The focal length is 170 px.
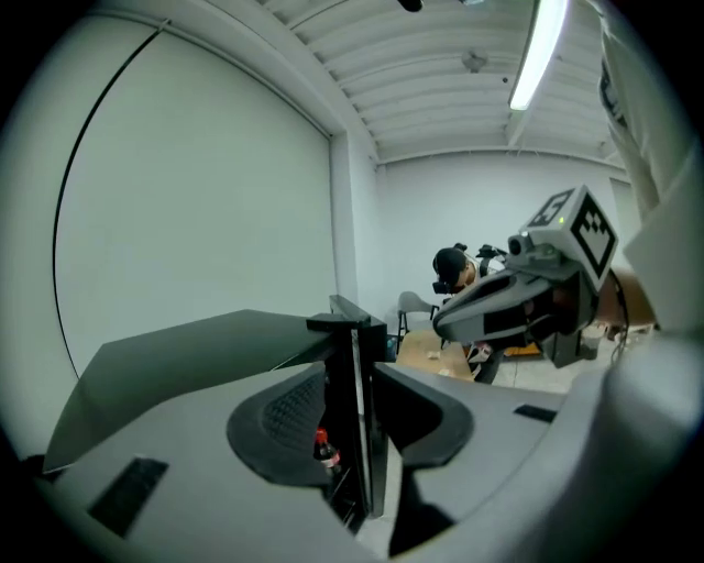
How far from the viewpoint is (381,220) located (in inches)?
93.17

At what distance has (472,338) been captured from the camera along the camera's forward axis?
0.391 feet

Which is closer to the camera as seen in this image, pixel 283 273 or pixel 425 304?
pixel 283 273

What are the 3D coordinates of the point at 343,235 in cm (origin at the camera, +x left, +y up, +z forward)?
(7.6, 44.2, 156.4)

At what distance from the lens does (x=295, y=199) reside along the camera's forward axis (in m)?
1.145

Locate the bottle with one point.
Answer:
(321,448)

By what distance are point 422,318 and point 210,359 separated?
2277 mm

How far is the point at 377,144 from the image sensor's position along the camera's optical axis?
212.5cm

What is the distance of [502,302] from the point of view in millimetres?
104

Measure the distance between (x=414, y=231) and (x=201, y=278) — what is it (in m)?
2.430

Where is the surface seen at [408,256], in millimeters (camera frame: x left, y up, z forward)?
(-836, 367, 2358)

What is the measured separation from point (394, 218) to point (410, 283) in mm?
1009

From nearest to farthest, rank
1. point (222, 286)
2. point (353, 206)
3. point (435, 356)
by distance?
1. point (222, 286)
2. point (435, 356)
3. point (353, 206)

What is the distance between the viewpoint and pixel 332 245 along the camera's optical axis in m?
1.596

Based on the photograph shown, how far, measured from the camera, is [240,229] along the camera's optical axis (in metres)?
0.776

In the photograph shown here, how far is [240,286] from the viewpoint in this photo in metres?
0.782

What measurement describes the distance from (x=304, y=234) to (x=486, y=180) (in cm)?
260.8

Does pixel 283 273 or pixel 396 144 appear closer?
pixel 283 273
